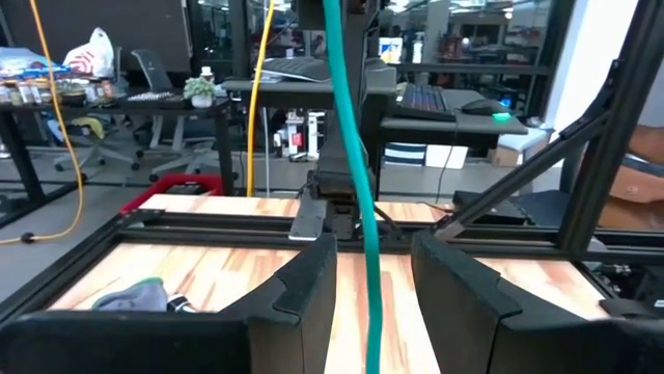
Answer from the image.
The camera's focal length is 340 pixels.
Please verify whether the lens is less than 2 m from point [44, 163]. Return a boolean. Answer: false
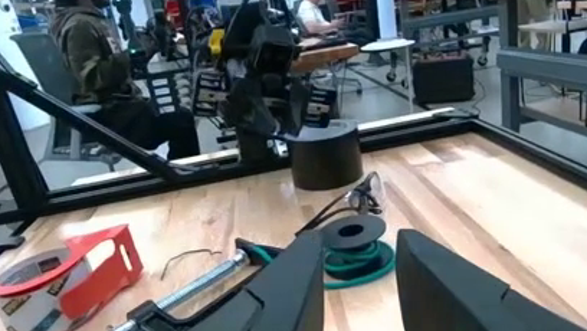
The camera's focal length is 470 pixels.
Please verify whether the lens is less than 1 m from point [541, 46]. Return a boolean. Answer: false
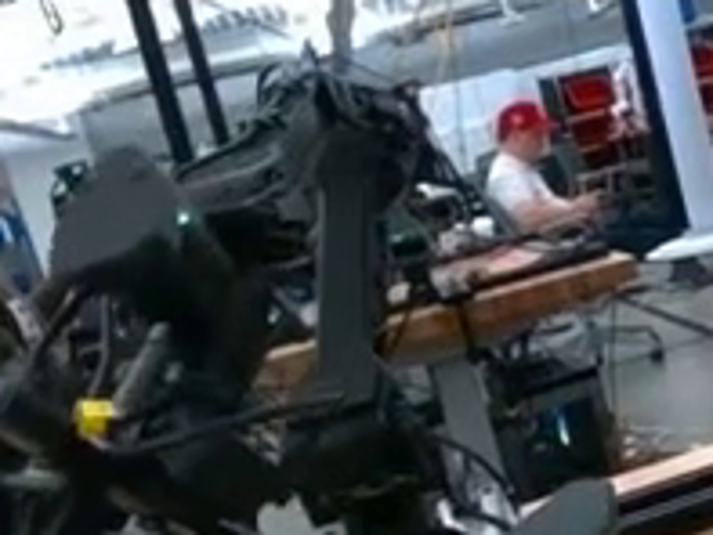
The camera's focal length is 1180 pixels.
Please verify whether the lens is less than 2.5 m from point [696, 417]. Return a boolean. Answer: false
